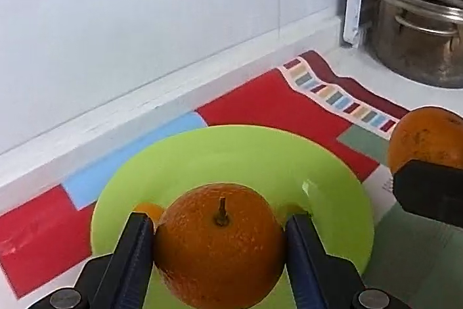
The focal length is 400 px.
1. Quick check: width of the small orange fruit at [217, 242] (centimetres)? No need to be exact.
3
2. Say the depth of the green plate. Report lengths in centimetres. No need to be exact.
35
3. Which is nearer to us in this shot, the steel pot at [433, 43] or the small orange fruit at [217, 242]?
small orange fruit
